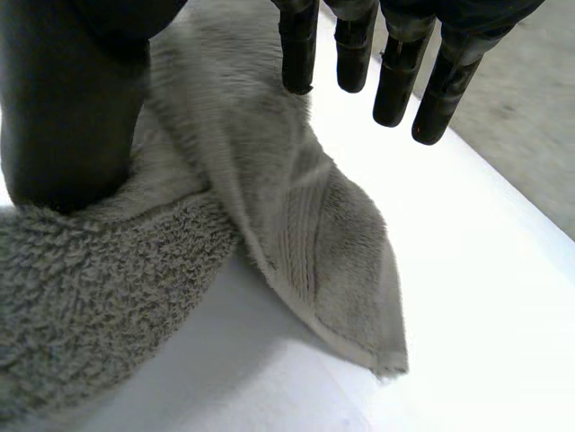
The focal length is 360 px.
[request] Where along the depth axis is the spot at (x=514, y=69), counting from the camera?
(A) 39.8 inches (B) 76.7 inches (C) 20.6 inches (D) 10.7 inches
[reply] C
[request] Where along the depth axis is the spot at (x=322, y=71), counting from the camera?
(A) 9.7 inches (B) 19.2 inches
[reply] B
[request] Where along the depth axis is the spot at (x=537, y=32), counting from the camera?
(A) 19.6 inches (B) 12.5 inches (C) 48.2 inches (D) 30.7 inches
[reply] A
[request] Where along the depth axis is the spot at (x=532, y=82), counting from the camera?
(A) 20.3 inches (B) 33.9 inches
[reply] A
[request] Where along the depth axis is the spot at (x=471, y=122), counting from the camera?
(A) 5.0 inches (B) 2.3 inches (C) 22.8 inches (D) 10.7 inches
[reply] C
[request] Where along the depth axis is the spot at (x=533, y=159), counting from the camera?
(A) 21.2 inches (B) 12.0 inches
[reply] A
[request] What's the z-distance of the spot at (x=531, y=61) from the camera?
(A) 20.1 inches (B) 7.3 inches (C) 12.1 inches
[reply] A
